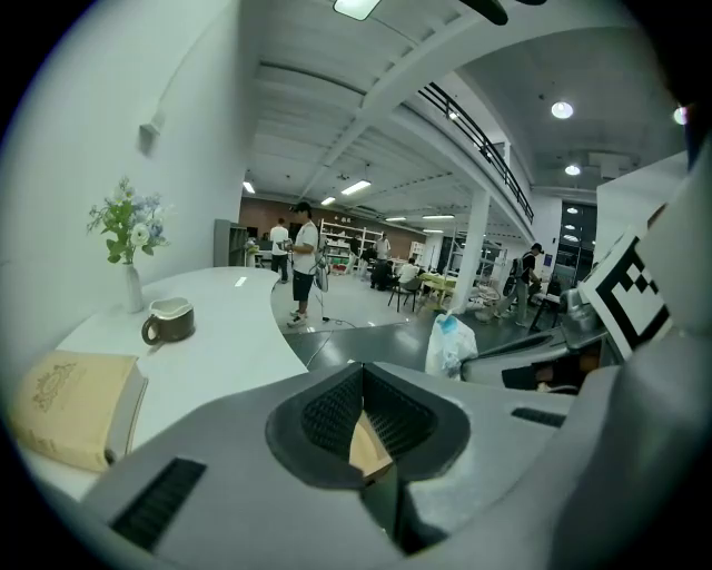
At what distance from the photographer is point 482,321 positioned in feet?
8.871

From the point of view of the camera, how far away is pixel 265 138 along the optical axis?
2096 millimetres

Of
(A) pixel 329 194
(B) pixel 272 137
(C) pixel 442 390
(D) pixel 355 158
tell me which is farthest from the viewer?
(A) pixel 329 194

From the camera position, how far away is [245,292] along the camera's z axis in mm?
551

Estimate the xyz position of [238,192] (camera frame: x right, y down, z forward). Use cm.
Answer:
(-147.4, -111.8, 166.7)

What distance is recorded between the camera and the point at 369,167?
3.020m

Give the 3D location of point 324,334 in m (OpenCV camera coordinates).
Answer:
(-0.366, 0.551, 1.731)

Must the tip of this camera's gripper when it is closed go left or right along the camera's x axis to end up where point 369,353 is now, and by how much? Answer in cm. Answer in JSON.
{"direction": "right", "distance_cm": 9.9}

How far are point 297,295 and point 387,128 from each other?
2310 mm

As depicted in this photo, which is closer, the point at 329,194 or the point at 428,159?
the point at 428,159

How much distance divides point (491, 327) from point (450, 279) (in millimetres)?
1306

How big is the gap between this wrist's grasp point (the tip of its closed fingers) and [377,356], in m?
1.545

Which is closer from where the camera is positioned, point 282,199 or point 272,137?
point 272,137

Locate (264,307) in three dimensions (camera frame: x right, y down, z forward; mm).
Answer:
(-286, 76, 469)

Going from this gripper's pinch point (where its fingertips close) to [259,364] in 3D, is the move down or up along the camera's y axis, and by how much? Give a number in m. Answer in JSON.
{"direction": "down", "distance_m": 0.092}

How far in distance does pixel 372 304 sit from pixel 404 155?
9.255 ft

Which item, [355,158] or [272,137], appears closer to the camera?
[272,137]

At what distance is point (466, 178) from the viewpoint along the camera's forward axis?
87.36 inches

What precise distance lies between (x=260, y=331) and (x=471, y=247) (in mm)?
3329

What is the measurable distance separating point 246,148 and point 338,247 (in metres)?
3.797

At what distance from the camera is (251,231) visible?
4.520 m

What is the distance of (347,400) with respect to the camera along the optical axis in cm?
8.6

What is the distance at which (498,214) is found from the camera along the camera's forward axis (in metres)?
3.235

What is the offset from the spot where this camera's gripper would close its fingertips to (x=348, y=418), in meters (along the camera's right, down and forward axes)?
(-0.014, 0.029, -0.024)

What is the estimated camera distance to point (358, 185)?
3.161m

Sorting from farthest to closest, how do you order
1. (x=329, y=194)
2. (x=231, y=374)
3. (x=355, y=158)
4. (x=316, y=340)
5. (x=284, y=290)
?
1. (x=329, y=194)
2. (x=284, y=290)
3. (x=355, y=158)
4. (x=316, y=340)
5. (x=231, y=374)

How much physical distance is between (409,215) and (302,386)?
17.728 ft
